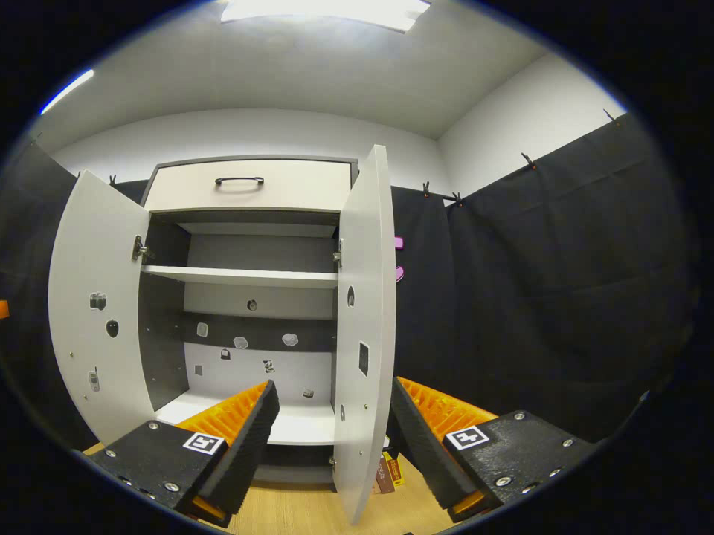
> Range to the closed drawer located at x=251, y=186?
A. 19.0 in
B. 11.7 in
A.
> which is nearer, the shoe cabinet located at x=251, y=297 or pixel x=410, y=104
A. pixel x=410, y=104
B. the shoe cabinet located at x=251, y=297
B.
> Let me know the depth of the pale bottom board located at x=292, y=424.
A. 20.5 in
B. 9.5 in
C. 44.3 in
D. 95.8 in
A.
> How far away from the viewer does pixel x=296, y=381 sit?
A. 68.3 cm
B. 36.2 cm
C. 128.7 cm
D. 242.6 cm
A.
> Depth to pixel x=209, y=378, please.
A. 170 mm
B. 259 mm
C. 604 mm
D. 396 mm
C.
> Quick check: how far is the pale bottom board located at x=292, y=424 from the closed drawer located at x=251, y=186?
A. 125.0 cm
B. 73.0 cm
B.
